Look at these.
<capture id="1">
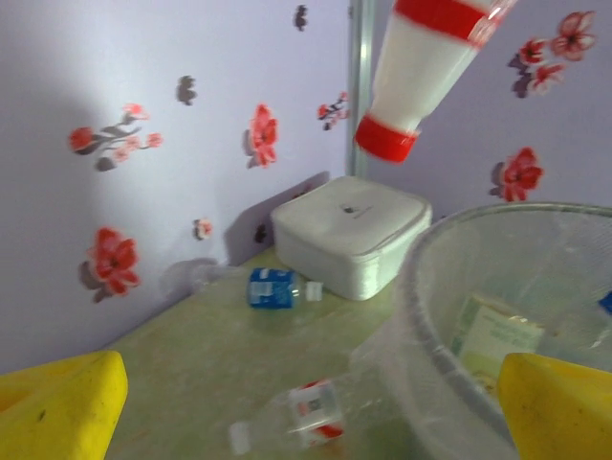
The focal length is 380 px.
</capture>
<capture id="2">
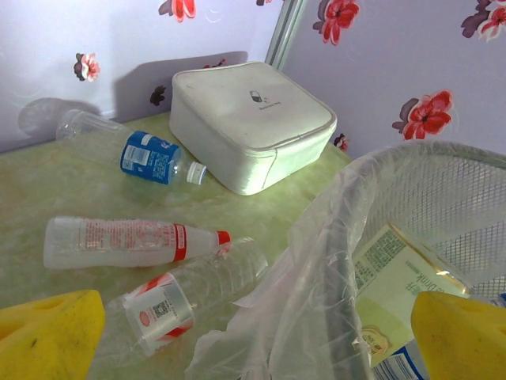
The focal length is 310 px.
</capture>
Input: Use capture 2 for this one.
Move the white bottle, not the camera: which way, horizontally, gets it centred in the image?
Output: right
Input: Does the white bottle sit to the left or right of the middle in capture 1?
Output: right
